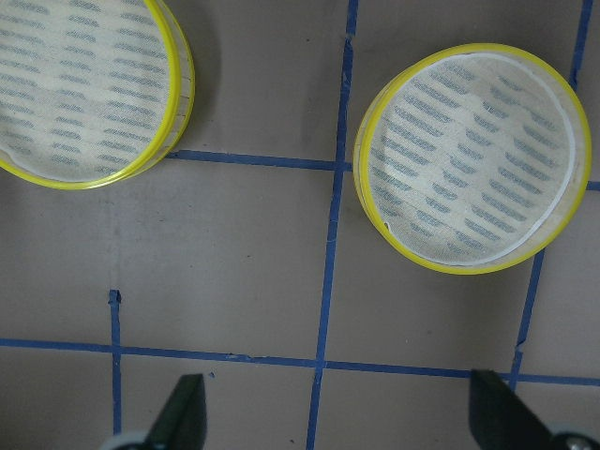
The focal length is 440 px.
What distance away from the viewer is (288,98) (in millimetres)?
462

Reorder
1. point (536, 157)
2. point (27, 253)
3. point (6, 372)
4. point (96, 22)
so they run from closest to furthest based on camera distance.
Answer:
point (96, 22)
point (536, 157)
point (27, 253)
point (6, 372)

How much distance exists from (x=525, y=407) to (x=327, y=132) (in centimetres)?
38.2

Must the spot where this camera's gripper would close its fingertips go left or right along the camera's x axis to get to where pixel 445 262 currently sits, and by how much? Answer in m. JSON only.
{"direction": "right", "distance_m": 0.137}

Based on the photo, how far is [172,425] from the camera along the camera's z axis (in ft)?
0.375

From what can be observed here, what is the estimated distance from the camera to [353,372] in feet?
1.744

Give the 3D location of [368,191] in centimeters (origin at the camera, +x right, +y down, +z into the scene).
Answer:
(6.5, -3.2, 42.5)

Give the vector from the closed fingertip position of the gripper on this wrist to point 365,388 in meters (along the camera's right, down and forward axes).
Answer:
(0.066, 0.144, 0.376)

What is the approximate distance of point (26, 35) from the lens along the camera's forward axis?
1.391 feet

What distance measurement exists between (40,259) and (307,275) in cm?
30.8

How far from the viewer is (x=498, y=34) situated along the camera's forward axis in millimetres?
447

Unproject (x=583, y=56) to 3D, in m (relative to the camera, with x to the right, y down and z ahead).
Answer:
(0.294, -0.176, 0.452)

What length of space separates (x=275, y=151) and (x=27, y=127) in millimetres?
253

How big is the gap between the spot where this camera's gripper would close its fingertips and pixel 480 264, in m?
0.339

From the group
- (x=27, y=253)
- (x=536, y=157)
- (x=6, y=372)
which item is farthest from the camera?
(x=6, y=372)

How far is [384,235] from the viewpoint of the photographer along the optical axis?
0.434 m

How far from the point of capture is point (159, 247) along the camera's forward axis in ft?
1.634

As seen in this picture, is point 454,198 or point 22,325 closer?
point 454,198

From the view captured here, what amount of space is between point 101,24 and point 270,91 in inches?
6.86

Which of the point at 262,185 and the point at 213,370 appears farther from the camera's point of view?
the point at 213,370

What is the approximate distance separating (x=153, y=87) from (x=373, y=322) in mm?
354

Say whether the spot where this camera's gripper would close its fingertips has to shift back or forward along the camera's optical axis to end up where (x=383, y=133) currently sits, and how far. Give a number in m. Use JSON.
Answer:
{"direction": "forward", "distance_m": 0.284}

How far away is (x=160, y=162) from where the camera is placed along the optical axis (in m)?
0.477

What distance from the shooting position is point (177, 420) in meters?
0.117

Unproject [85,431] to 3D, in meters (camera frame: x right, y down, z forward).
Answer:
(-0.274, 0.262, 0.550)

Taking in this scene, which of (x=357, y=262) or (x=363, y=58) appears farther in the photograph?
(x=357, y=262)

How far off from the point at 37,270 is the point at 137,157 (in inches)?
7.56
